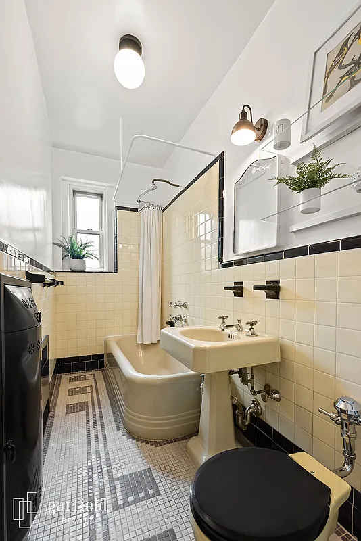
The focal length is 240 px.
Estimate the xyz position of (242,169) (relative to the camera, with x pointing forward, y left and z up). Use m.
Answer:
(1.72, -0.43, 0.71)

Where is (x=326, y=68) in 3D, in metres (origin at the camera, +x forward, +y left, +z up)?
(1.11, -0.66, 0.91)

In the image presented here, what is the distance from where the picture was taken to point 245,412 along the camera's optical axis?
152cm

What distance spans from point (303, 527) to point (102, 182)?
3.38m

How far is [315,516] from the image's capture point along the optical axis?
671mm

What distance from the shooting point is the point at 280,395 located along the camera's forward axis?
134 centimetres

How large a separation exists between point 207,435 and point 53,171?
3.11 m

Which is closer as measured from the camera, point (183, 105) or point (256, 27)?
point (256, 27)

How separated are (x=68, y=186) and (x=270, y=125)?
2.51 meters

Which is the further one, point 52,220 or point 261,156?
point 52,220

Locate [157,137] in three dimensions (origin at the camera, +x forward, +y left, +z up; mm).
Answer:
(2775, 264, 1506)

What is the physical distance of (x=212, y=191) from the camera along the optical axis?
2090mm

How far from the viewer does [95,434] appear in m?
1.70

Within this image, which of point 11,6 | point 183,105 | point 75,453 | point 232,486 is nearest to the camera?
point 232,486

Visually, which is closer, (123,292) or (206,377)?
(206,377)

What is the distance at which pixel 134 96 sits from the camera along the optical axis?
213 cm

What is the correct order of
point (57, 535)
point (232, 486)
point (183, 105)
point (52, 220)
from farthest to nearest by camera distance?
1. point (52, 220)
2. point (183, 105)
3. point (57, 535)
4. point (232, 486)

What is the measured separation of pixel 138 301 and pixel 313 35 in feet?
9.32

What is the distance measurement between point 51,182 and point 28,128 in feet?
4.39

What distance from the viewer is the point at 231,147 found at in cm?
184

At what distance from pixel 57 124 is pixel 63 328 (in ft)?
7.26

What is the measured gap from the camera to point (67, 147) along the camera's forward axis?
115 inches

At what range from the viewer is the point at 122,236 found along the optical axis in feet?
10.5
